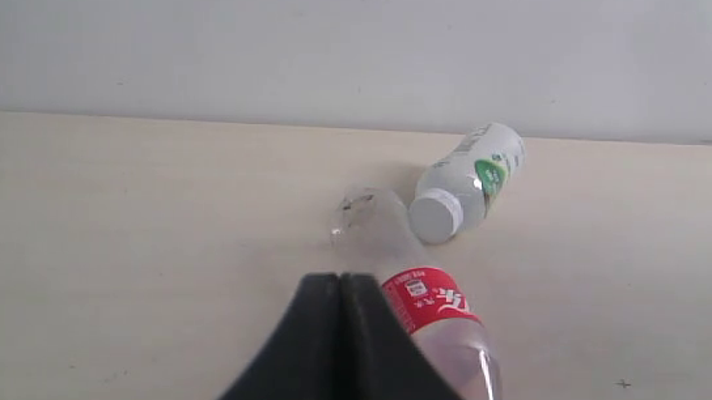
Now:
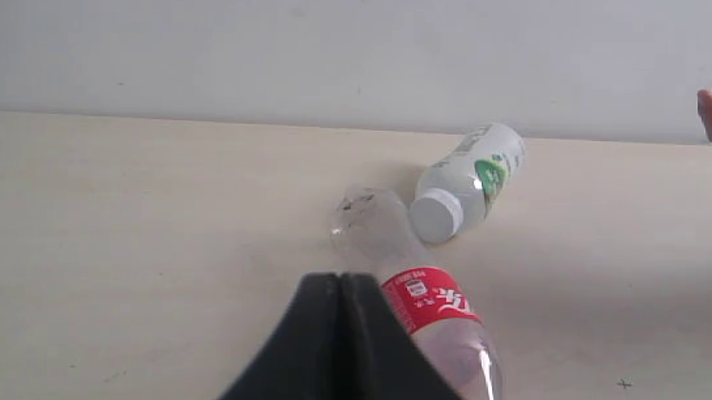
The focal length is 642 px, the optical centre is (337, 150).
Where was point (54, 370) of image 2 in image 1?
[53, 371]
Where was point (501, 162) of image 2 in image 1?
[501, 162]
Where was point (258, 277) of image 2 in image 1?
[257, 278]
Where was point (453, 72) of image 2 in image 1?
[453, 72]
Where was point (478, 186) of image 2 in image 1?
[478, 186]
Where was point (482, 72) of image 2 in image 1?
[482, 72]
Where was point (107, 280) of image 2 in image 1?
[107, 280]
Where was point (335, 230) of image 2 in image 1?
[335, 230]
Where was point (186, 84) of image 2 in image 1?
[186, 84]
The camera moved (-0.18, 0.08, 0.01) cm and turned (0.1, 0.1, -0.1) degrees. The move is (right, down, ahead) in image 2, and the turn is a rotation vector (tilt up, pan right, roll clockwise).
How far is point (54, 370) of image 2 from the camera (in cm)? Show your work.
In image 1: (53, 371)
Lens distortion: small
Corrected for the turn = (53, 371) rotated by (-0.1, -0.1, 0.1) degrees = (51, 372)
Disparity in x = 51 - 54 = -3 px, too small to triangulate
Depth by eye ≈ 37.1 cm
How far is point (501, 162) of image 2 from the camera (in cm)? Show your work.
In image 1: (501, 162)
Lens distortion: small
Corrected for the turn = (501, 162) rotated by (-0.1, -0.1, 0.1) degrees = (500, 163)
Disparity in x = 500 - 501 = -1 px, too small to triangulate
Depth by eye ≈ 58.7 cm
